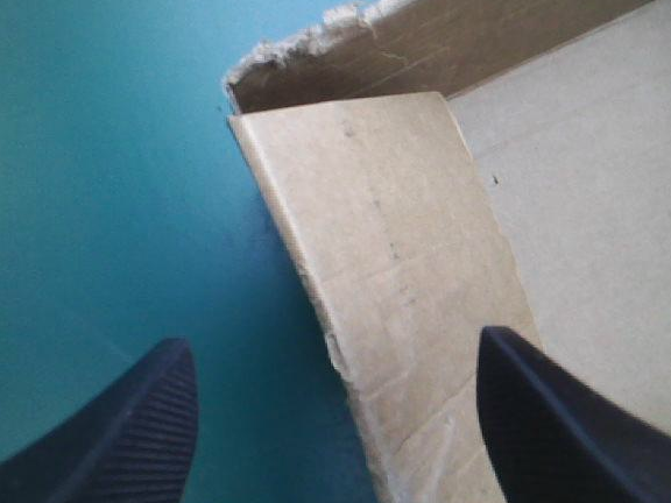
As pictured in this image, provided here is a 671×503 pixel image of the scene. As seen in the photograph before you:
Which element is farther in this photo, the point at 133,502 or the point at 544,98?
the point at 544,98

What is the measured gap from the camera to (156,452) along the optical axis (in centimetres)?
9.8

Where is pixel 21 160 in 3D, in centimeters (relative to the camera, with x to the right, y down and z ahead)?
(-13.1, -3.8, 23.9)

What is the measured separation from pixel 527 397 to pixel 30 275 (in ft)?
0.695

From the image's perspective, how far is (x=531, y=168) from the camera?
232 millimetres

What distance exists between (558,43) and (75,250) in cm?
21.4

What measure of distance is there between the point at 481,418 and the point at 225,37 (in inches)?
7.61

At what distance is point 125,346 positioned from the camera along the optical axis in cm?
23.9

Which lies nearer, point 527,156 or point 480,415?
point 480,415

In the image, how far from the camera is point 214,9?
244 millimetres

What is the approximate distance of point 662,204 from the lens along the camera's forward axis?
233mm

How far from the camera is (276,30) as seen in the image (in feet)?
0.805

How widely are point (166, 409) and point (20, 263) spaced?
0.171m

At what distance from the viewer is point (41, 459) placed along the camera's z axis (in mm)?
76

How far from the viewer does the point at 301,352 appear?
242 mm

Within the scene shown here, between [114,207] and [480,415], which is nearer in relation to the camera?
[480,415]

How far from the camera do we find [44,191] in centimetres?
23.9

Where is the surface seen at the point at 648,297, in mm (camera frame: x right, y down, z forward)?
(123, 18, 231)

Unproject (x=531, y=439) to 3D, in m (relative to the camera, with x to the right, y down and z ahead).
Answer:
(0.031, 0.030, 0.094)

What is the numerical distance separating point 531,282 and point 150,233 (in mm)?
156

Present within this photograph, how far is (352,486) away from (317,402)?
0.118 ft
